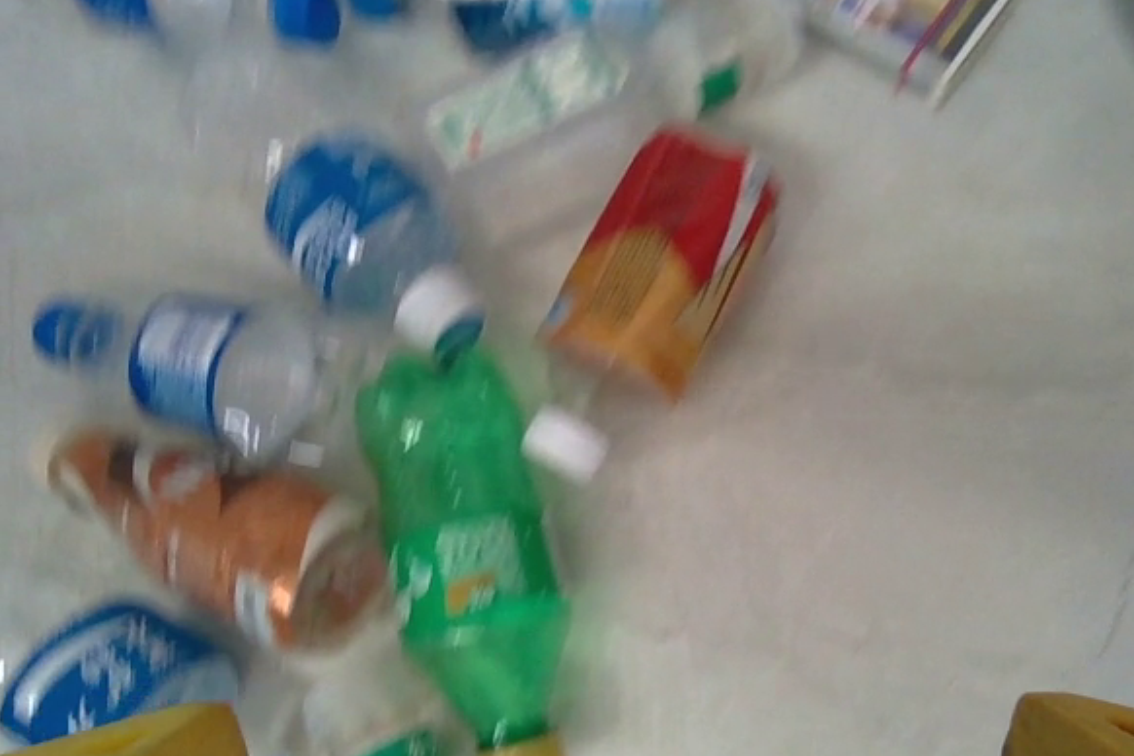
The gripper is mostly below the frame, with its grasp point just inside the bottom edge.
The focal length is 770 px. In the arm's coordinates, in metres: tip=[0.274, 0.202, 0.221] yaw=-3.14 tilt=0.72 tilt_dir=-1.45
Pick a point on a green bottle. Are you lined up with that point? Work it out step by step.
Green bottle: at (454, 546)
Spot straight below the gripper: (678, 682)
Offset right in the picture ≈ -0.070 m
Offset up in the picture ≈ 0.045 m
Picture right, in the arm's axes = (cos(yaw), sin(yaw)) = (cos(-3.14), sin(-3.14)) = (-1.000, -0.002)
Picture up, in the arm's axes = (-sin(yaw), cos(yaw)) = (0.002, -1.000)
Move = offset right · picture right + offset up · picture up = -0.070 · (-1.000, -0.002) + 0.045 · (0.002, -1.000) = (0.070, -0.045) m
Target = tip + move = (0.274, 0.202) + (0.070, -0.045) = (0.344, 0.157) m
Length of the move = √(0.070² + (-0.045)²) = 0.083 m
Lined up (within 0.02 m)? 0.083 ≥ 0.02, so no
